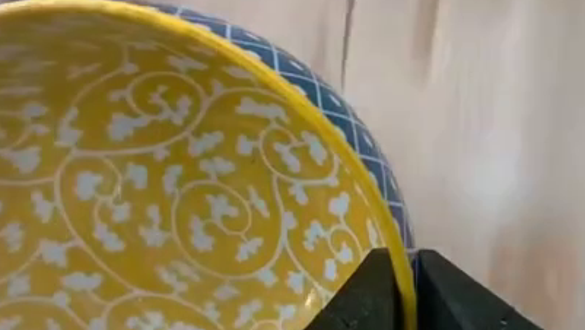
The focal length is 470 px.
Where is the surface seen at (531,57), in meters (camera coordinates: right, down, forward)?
(0.123, -0.055, 0.230)

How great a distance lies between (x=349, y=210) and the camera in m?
0.126

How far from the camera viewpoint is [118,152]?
14.8cm

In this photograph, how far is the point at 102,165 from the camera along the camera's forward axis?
149 millimetres

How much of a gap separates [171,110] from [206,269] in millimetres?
51

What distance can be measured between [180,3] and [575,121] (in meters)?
0.221

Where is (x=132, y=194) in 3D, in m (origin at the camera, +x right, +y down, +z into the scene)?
(-0.048, 0.009, 0.153)

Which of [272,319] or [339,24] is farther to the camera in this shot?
[339,24]

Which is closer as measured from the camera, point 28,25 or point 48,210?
point 28,25

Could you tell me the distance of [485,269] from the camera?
0.228m

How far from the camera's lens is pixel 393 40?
247 millimetres

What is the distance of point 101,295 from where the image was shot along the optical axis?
153 millimetres

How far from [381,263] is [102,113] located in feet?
0.298

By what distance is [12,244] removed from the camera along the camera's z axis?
147 millimetres

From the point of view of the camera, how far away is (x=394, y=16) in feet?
0.813

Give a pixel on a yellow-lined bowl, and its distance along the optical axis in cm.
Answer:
(140, 197), 15.3 cm

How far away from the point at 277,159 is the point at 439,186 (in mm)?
129

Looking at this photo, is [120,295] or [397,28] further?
[397,28]
